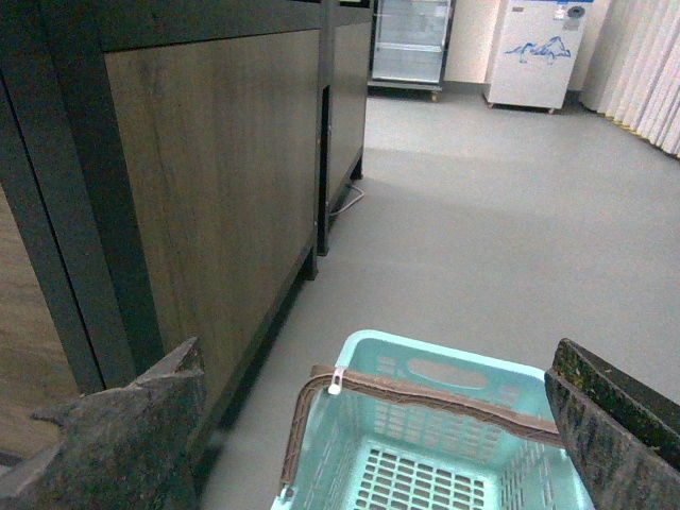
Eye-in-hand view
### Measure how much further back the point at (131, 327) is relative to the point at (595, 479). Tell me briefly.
My estimate is 25.2 centimetres.

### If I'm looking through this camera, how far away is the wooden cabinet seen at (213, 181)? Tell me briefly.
That's 46.6 centimetres.

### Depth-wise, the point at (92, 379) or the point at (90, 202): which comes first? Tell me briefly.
I'd say the point at (90, 202).

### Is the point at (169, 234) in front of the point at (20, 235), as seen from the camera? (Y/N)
N.

